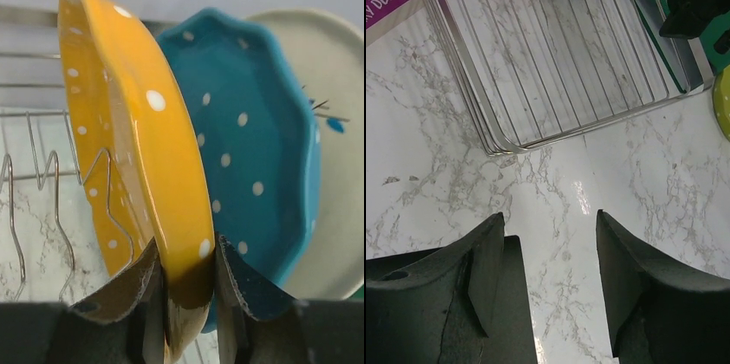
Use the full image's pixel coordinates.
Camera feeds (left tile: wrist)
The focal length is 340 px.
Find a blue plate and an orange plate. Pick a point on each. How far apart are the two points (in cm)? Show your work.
Blue plate: at (258, 168), depth ≈ 18.3 cm
Orange plate: at (138, 142), depth ≈ 11.0 cm
Offset across the image ≈ 5.2 cm
Depth offset = 18.3 − 11.0 = 7.3 cm
Distance = √(offset across the image² + depth offset²) = √(5.2² + 7.3²) = 9.0 cm
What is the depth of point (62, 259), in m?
0.273
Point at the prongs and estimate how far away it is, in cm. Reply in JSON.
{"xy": [10, 211], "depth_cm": 27.1}
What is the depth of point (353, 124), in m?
0.185
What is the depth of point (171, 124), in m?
0.116
